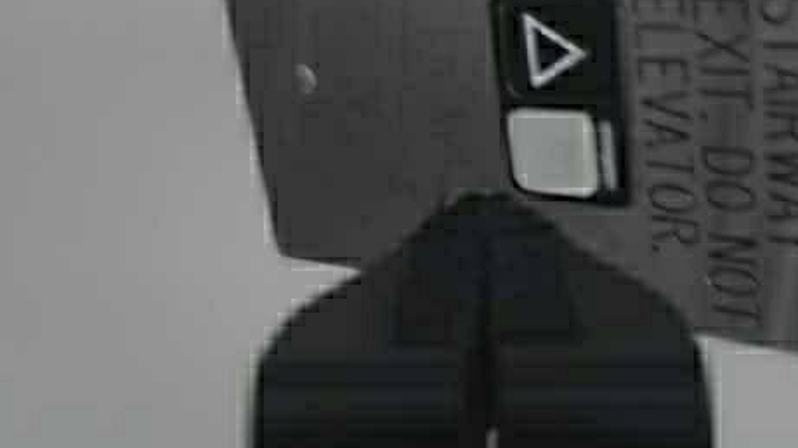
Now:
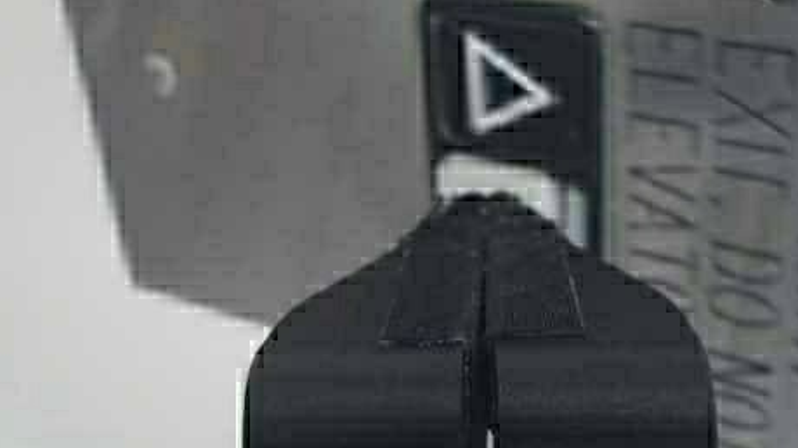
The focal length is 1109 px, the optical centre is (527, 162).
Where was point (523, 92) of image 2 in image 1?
[564, 52]
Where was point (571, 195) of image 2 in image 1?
[603, 127]
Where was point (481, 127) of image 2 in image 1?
[537, 83]
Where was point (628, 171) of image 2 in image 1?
[642, 102]
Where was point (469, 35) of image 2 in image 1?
[524, 15]
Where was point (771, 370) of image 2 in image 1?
[755, 243]
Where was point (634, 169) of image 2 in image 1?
[645, 100]
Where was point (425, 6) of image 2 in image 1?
out of view
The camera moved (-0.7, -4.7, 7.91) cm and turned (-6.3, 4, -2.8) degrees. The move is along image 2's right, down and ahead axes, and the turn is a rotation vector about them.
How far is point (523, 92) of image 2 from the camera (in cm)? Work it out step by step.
In image 1: (564, 52)
Lens distortion: small
Corrected for the turn = (564, 52) rotated by (6.3, -4, 2.8) degrees = (495, -73)
Parallax in y = -73 - 92 = -165 px
Pixels from centre = -73 - 162 = -235 px
Depth = (focal length * move down - pixels from centre * move ahead) / parallax = (1109 * (-4.7) - (-235) * 7.91) / (-165) = (-5212.3 - (-1858.85)) / (-165) = -3353.45 / (-165) = 20.3 cm
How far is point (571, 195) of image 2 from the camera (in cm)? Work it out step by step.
In image 1: (603, 127)
Lens distortion: small
Corrected for the turn = (603, 127) rotated by (6.3, -4, 2.8) degrees = (530, 6)
Parallax in y = 6 - 195 = -189 px
Pixels from centre = 6 - 162 = -156 px
Depth = (focal length * move down - pixels from centre * move ahead) / parallax = (1109 * (-4.7) - (-156) * 7.91) / (-189) = (-5212.3 - (-1233.96)) / (-189) = -3978.34 / (-189) = 21.0 cm
